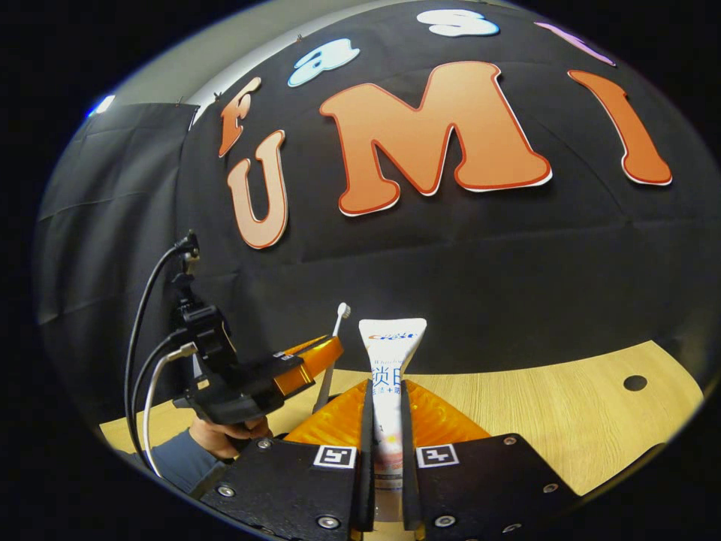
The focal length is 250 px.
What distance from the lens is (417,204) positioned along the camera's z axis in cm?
35.1

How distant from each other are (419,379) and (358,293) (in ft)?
0.808

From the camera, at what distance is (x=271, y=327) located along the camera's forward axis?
0.642 m

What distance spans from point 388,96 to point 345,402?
46.4 centimetres

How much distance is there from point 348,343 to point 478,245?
36.2cm

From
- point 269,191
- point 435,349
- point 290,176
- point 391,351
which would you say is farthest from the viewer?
point 269,191

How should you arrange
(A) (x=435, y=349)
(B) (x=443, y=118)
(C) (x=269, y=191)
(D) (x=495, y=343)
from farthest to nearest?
(C) (x=269, y=191), (A) (x=435, y=349), (D) (x=495, y=343), (B) (x=443, y=118)

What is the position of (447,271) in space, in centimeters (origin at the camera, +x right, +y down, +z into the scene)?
(13.7, 0.2, 36.3)

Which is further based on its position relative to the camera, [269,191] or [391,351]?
[269,191]

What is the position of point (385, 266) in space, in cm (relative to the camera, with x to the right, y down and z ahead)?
(4.3, -0.8, 41.4)

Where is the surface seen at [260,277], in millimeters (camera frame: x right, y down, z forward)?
(-266, 20, 603)

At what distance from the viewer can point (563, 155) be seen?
20.8cm

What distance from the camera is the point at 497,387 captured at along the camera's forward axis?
344 mm

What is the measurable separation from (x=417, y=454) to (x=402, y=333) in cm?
10.8

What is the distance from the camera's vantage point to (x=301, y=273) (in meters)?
0.519

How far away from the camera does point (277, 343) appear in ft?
2.144

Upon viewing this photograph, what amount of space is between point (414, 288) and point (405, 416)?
32.9cm

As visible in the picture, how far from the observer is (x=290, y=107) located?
42.2cm

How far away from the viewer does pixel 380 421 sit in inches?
3.36

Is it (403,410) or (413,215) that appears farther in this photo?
(413,215)

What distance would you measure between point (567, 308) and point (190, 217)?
1054mm

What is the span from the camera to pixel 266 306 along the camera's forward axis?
62.5cm

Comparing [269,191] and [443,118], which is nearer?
[443,118]
